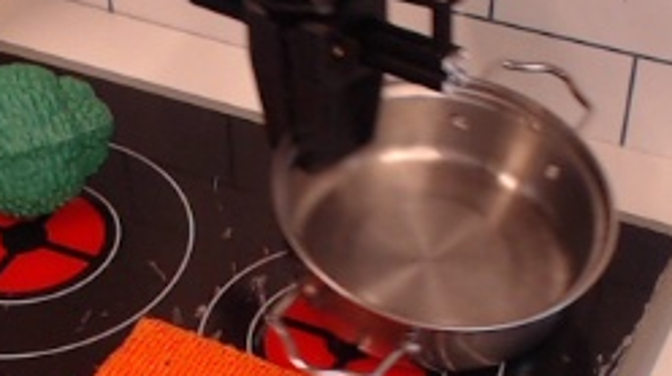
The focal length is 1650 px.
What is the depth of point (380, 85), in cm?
49.0
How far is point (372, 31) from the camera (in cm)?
46.2
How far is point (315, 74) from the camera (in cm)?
47.2
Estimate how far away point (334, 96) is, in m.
0.473
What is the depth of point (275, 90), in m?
0.489
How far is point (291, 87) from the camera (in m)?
0.494
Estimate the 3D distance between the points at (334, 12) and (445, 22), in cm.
3.5
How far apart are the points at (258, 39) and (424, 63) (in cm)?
5.6
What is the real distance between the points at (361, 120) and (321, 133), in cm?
2.1
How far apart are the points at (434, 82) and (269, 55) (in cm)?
5.6
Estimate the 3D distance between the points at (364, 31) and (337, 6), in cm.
1.1
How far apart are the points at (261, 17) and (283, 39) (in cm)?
1.0
